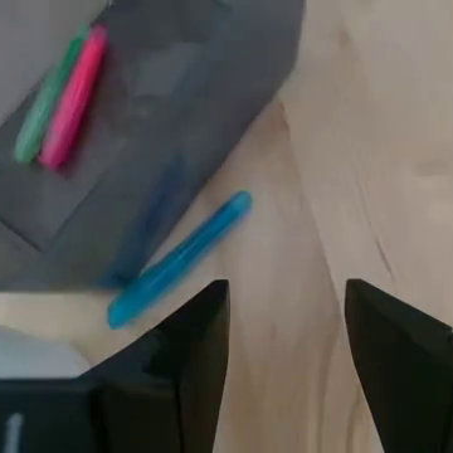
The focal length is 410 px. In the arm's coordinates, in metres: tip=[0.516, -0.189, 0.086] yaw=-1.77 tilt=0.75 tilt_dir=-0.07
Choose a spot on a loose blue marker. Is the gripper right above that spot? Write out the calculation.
Loose blue marker: pixel (178, 257)
Where the gripper would land: (298, 340)
Offset right in the picture ≈ -0.055 m
Offset up in the picture ≈ 0.037 m
Picture right, in the arm's axes = (cos(yaw), sin(yaw)) = (cos(-1.77), sin(-1.77)) = (-0.198, -0.980)
Picture up, in the arm's axes = (-sin(yaw), cos(yaw)) = (0.980, -0.198)
Move = offset right × picture right + offset up × picture up = -0.055 × (-0.198, -0.980) + 0.037 × (0.980, -0.198) = (0.047, 0.047) m
Target = tip + move = (0.516, -0.189) + (0.047, 0.047) = (0.563, -0.142) m
Length of the move = √(0.047² + 0.047²) = 0.066 m
Lined up (within 0.02 m)? 0.066 ≥ 0.02, so no
